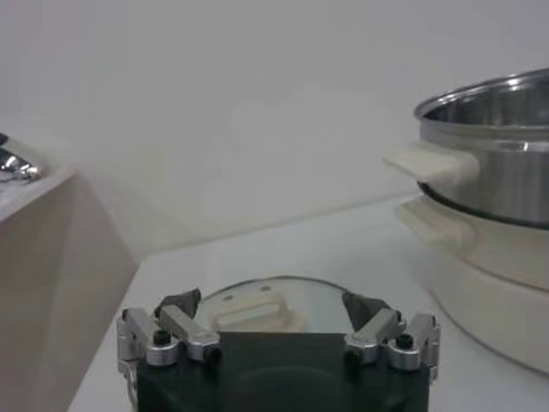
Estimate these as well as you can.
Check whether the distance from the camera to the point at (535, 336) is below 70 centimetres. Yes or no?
yes
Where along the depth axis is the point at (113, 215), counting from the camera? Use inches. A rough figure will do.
27 inches
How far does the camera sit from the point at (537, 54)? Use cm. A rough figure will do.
65 centimetres
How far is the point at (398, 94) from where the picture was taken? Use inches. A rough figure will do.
26 inches
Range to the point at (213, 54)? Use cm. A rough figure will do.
60 centimetres
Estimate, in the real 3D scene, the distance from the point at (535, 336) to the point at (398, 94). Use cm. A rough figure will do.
46 centimetres
